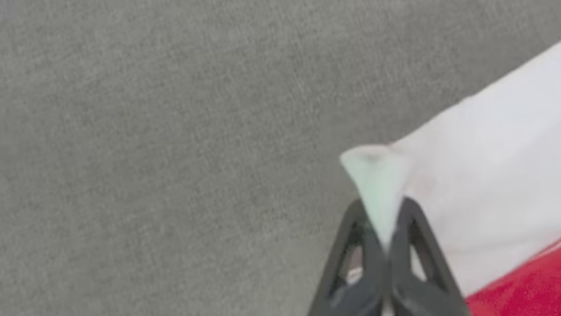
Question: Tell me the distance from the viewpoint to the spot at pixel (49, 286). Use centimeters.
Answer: 26.4 centimeters

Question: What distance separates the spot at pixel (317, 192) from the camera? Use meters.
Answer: 0.236 meters

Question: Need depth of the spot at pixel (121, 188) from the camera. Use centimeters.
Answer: 25.9 centimeters

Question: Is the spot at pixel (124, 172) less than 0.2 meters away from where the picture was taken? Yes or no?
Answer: no

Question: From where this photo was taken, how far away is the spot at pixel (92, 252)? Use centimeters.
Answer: 26.0 centimeters

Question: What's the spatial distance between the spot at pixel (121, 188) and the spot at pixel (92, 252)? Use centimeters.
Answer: 3.1 centimeters

